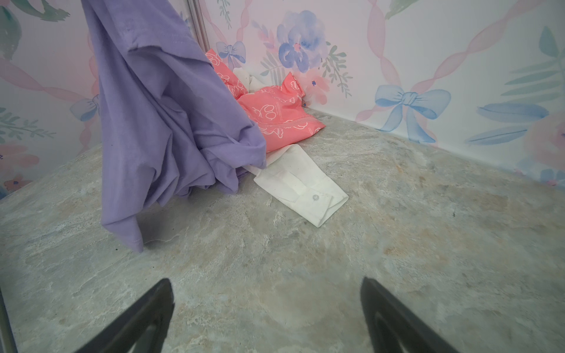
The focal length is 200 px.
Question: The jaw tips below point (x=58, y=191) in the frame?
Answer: yes

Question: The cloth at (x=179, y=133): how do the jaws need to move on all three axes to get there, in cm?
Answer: left by 13.0 centimetres, then up by 0.7 centimetres, then forward by 23.7 centimetres

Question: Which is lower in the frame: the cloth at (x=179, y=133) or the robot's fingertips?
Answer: the robot's fingertips

